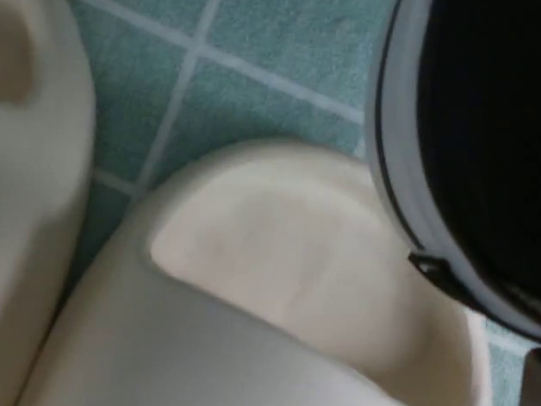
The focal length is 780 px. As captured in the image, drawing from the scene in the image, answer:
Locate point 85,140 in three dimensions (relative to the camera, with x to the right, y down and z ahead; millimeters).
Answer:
(-41, -14, 174)

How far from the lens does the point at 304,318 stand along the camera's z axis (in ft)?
0.609

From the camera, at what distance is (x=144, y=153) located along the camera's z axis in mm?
192

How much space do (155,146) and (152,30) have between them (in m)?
0.028

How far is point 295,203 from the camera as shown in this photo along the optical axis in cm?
18.2

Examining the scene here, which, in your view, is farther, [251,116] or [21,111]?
[251,116]

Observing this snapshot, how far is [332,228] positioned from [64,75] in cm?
7.0

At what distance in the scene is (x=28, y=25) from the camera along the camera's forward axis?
167 millimetres

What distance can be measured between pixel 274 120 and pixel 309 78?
13mm

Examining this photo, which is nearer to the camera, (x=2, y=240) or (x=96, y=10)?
(x=2, y=240)

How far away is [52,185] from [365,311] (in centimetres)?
7.9

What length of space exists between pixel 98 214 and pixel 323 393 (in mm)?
76

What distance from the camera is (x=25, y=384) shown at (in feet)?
0.548

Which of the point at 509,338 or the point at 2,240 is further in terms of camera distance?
the point at 509,338

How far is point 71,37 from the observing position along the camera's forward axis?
0.577 feet

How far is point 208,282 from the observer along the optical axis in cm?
17.6

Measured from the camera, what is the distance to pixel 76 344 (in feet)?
0.509

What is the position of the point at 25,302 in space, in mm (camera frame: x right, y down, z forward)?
(-50, 20, 157)

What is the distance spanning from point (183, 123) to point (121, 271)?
1.85 inches

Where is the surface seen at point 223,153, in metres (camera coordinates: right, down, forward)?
(-0.011, -0.011, 0.180)

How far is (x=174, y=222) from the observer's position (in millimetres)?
170
